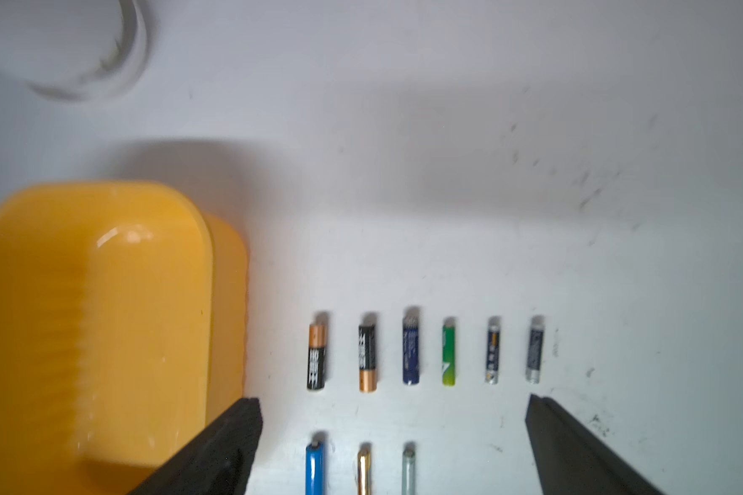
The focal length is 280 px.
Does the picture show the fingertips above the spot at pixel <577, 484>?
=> Yes
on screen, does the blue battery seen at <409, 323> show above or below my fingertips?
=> Above
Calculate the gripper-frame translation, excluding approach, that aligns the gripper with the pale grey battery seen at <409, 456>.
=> 14 millimeters right and 146 millimeters down
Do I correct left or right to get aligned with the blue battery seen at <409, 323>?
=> Right
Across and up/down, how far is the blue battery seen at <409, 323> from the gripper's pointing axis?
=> 13 millimeters right and 58 millimeters down
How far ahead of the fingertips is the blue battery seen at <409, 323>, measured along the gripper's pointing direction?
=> 112 millimeters
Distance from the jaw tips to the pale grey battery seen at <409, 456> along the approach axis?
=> 69 millimeters
